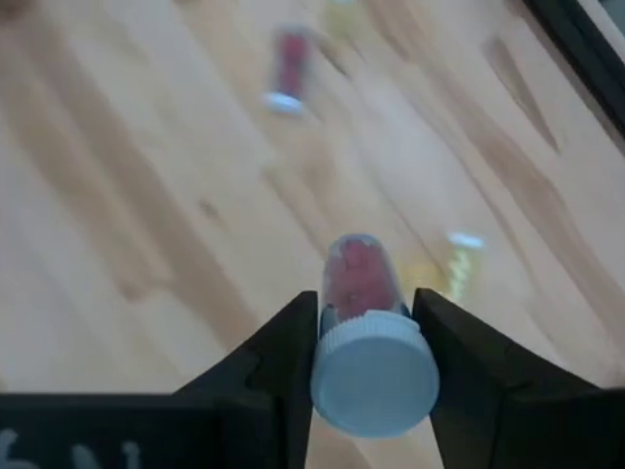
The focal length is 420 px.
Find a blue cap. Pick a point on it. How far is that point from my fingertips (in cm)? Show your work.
Where the fingertips would meet: at (362, 308), depth ~ 10.9 cm
Blue cap: at (374, 370), depth ~ 8.1 cm
Forward = object depth - fingertip depth = 8.1 - 10.9 = -2.8 cm
Right of the fingertips ~ 0.0 cm
Down from the fingertips ~ 0.7 cm
Straight-line distance = sqrt(forward**2 + right**2 + down**2) = sqrt((-2.8)**2 + 0.0**2 + 0.7**2) = 2.9 cm
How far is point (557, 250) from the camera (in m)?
0.332
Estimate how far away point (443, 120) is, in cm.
33.5
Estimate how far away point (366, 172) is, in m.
0.340
